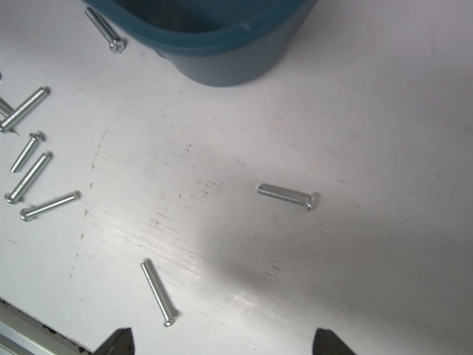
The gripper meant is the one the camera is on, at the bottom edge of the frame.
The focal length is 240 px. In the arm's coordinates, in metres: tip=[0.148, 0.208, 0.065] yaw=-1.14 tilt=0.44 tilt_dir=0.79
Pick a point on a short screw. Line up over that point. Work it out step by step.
Short screw: at (31, 102)
Where the gripper would land: (233, 285)
Error right in the image ≈ -0.142 m
Error up in the image ≈ 0.114 m
Image right, in the arm's axes = (cos(yaw), sin(yaw)) = (cos(-1.14), sin(-1.14)) = (0.418, -0.909)
Image up, in the arm's axes = (-sin(yaw), cos(yaw)) = (0.909, 0.418)
Move = error right × image right + error up × image up = -0.142 × (0.418, -0.909) + 0.114 × (0.909, 0.418) = (0.044, 0.177) m
New position = tip + move = (0.148, 0.208) + (0.044, 0.177) = (0.192, 0.385) m
Distance to move = √(0.044² + 0.177²) = 0.182 m
Lined up before moving (within 0.02 m)? 0.182 ≥ 0.02, so no
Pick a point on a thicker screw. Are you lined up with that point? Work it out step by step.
Thicker screw: at (168, 311)
Where the gripper would land: (233, 285)
Error right in the image ≈ -0.044 m
Error up in the image ≈ -0.018 m
Image right, in the arm's axes = (cos(yaw), sin(yaw)) = (cos(-1.14), sin(-1.14)) = (0.418, -0.909)
Image up, in the arm's axes = (-sin(yaw), cos(yaw)) = (0.909, 0.418)
Move = error right × image right + error up × image up = -0.044 × (0.418, -0.909) + (-0.018) × (0.909, 0.418) = (-0.035, 0.032) m
New position = tip + move = (0.148, 0.208) + (-0.035, 0.032) = (0.113, 0.240) m
Distance to move = √((-0.035)² + 0.032²) = 0.047 m
Lined up (within 0.02 m)? 0.047 ≥ 0.02, so no
